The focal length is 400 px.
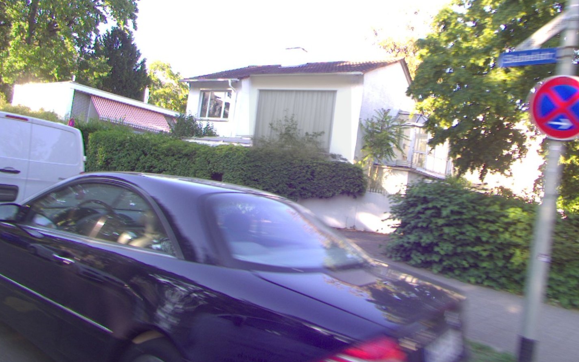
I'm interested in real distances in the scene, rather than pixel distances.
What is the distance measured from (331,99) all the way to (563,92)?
15.4 meters

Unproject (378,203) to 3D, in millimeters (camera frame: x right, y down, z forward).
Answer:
(3499, 848, 15553)

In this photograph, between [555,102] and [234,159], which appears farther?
[234,159]

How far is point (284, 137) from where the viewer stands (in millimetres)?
19547

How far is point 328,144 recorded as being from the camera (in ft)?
58.9

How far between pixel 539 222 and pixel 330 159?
837 cm

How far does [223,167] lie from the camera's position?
1377cm

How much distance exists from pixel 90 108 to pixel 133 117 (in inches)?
123

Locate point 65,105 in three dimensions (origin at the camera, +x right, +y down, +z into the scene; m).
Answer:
(-16.33, -5.34, 30.84)

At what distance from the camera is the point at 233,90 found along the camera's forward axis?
65.8ft

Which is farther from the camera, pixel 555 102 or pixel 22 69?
pixel 22 69

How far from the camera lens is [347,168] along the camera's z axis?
14592 millimetres

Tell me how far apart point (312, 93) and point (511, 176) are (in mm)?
11263

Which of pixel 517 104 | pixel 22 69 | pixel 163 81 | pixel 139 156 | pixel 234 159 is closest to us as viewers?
pixel 517 104

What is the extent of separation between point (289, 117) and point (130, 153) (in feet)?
23.7

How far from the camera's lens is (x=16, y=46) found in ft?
116

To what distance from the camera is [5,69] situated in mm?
35421

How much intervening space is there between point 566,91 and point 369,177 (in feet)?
42.2

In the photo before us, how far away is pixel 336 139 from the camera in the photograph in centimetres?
1779

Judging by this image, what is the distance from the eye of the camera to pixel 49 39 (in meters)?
39.3

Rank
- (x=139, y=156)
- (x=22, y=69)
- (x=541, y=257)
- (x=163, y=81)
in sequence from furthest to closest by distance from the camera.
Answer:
(x=163, y=81), (x=22, y=69), (x=139, y=156), (x=541, y=257)

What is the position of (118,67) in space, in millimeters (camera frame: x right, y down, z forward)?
(-18194, -11711, 44519)

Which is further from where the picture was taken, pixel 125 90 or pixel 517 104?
pixel 125 90
